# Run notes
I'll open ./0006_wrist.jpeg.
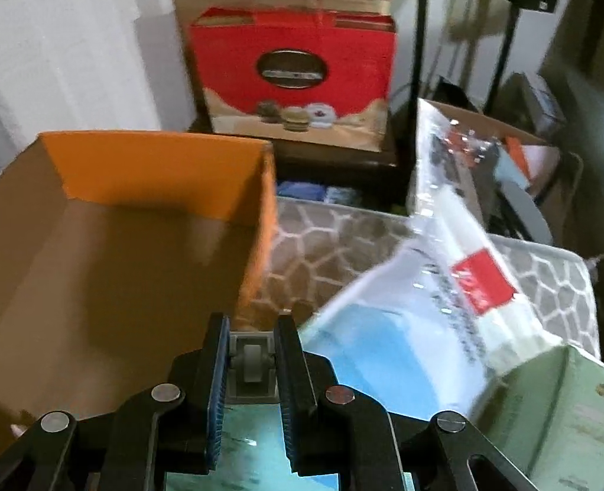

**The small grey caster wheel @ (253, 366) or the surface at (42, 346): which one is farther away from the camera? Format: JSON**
{"result": "surface at (42, 346)"}

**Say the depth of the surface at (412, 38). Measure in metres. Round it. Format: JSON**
{"result_m": 0.84}

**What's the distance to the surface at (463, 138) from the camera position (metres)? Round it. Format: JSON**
{"result_m": 0.65}

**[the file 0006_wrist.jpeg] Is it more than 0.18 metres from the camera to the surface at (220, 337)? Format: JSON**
{"result": false}

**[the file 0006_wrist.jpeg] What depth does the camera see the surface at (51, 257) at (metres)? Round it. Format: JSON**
{"result_m": 0.30}

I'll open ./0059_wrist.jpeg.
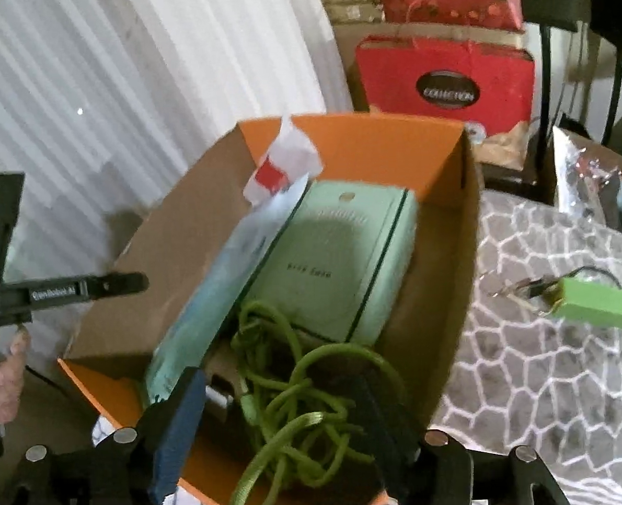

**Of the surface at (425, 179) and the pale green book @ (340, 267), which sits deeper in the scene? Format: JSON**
{"result": "surface at (425, 179)"}

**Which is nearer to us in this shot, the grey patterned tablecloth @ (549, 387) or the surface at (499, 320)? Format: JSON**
{"result": "grey patterned tablecloth @ (549, 387)"}

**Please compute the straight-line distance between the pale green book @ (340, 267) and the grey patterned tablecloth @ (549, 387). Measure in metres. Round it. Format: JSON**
{"result_m": 0.18}

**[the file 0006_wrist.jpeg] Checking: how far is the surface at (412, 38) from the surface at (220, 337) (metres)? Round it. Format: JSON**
{"result_m": 1.00}

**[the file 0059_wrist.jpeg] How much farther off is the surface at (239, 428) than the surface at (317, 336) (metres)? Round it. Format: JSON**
{"result_m": 0.05}

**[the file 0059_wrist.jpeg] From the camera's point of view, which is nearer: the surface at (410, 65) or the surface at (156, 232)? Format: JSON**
{"result": "surface at (156, 232)"}

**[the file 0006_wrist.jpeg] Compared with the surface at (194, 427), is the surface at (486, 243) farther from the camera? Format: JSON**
{"result": true}

